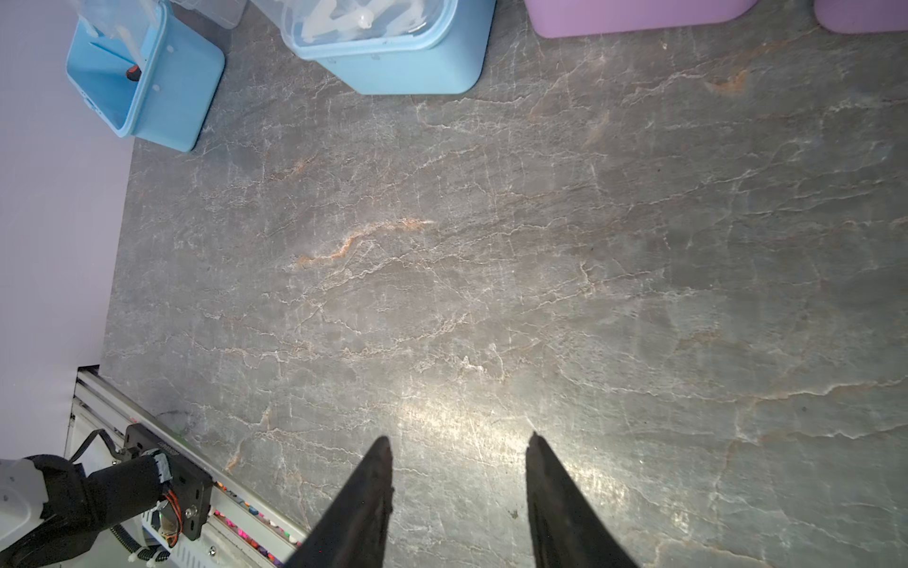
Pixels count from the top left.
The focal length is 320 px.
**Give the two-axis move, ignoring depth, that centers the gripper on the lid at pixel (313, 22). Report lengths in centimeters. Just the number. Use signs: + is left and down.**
(11.2, -14.3)

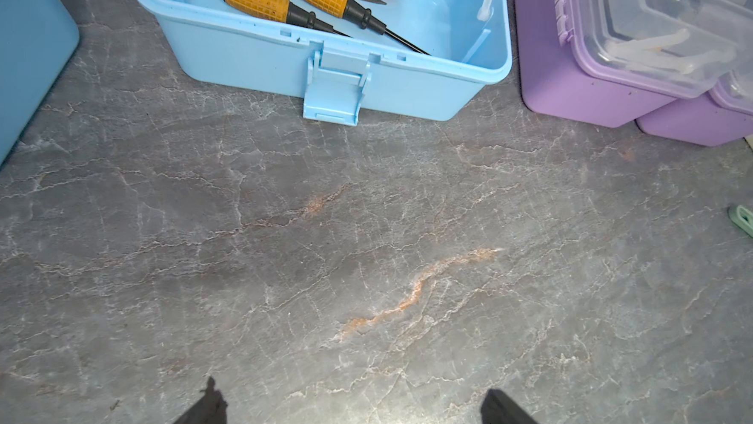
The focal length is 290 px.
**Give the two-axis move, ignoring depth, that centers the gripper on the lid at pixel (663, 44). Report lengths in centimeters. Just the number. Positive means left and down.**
(-27.2, -12.2)

